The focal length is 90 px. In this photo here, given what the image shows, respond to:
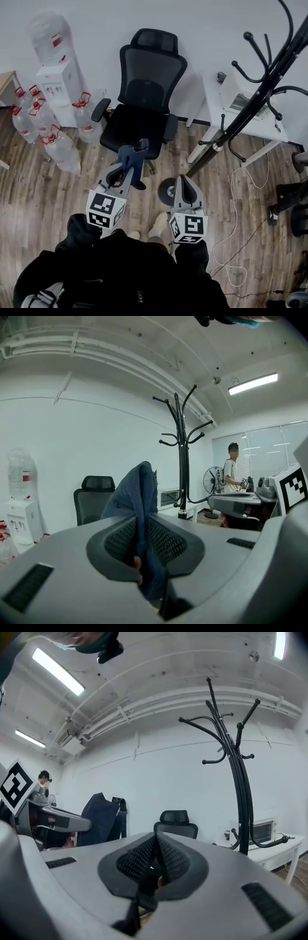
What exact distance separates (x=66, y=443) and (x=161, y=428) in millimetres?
1625

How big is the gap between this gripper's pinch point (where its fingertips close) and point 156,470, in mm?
1530

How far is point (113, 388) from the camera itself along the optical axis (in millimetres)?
1151

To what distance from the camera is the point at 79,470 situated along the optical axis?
884 millimetres

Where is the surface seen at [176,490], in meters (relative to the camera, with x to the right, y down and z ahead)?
(0.295, 0.261, 1.171)

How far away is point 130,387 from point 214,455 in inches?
117.38

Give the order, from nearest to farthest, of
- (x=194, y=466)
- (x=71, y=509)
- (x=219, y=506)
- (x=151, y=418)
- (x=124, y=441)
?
(x=219, y=506)
(x=71, y=509)
(x=124, y=441)
(x=151, y=418)
(x=194, y=466)

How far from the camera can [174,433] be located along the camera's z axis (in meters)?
2.031

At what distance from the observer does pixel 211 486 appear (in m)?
2.450

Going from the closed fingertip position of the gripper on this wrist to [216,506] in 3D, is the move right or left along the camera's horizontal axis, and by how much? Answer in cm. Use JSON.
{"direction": "right", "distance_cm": 12.7}

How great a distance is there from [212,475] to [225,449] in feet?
3.161

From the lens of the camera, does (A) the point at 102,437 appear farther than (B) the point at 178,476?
No

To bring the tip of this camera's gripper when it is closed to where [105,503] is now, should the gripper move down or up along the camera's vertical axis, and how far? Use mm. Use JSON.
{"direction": "down", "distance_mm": 332}

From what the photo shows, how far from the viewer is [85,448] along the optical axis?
36.73 inches

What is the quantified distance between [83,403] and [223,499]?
164.4cm

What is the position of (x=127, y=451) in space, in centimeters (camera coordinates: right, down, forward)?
(-39.5, -27.5, 129.9)

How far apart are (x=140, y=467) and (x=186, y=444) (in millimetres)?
470

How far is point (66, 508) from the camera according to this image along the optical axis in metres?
0.754

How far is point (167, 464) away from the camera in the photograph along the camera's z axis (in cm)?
181.8

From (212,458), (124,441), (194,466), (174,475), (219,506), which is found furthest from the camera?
(212,458)

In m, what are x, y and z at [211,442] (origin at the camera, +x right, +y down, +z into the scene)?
(1.958, -0.910, 2.813)

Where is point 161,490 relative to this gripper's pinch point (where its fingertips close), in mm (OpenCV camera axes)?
(94, 180, 930)

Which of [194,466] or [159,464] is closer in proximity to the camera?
[159,464]

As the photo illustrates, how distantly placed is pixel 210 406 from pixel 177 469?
2387 millimetres

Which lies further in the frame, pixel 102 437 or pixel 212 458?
pixel 212 458

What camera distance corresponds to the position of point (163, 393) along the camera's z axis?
193.7 cm

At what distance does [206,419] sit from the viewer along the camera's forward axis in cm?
229.6
